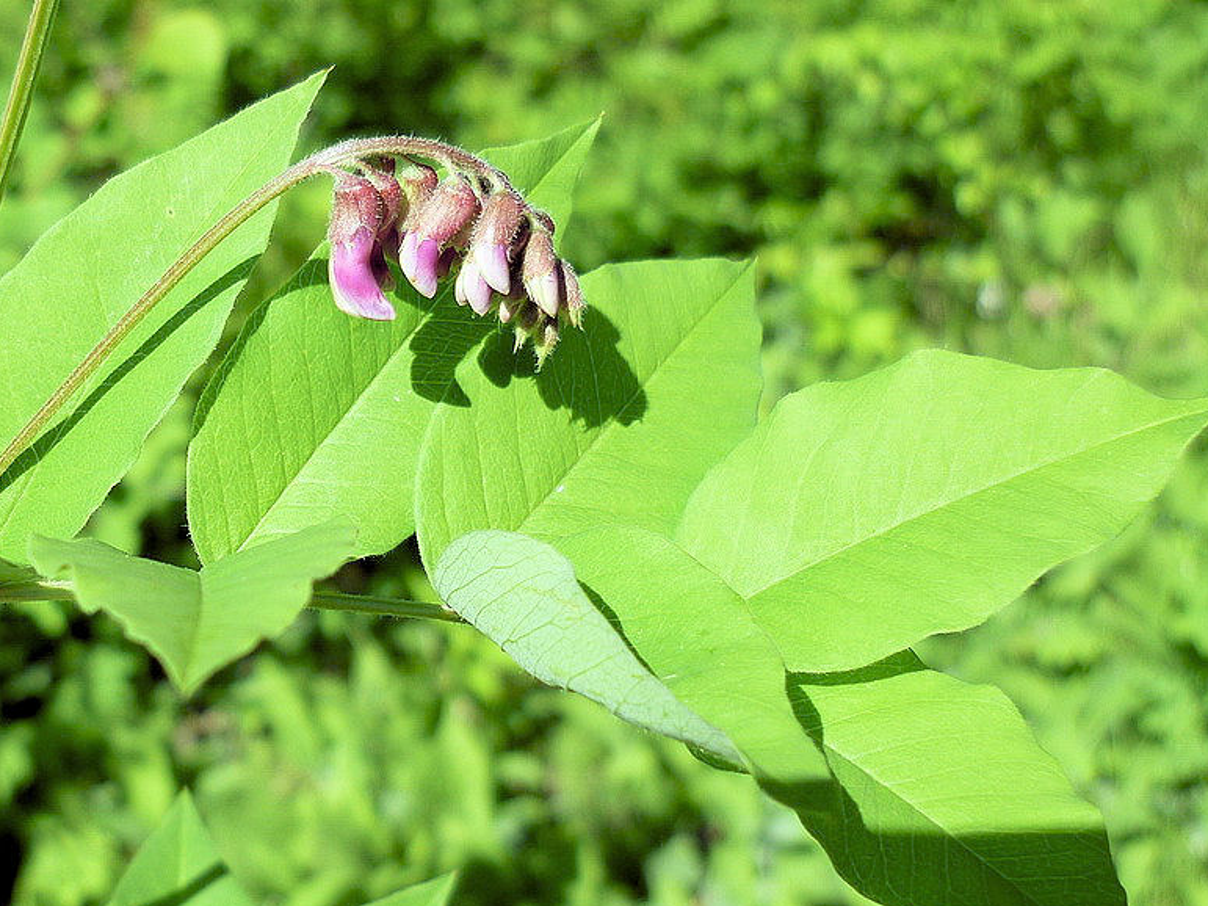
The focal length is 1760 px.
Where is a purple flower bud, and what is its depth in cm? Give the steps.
Pixel: (356, 248)
Endpoints: (351, 176), (361, 315)
Span in the image = sqrt((361 - 351)^2 + (315 - 176)^2) = 139 px
Actual span ≈ 1.3 cm
Distance = focal length * actual span / span in the image = 1760 * 1.3 / 139 = 16.5 cm
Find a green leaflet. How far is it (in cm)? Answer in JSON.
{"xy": [88, 309], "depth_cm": 17.0}
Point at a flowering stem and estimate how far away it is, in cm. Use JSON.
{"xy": [188, 260], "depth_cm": 15.9}
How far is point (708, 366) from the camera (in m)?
0.174
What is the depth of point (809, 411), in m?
0.163
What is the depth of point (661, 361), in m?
0.175
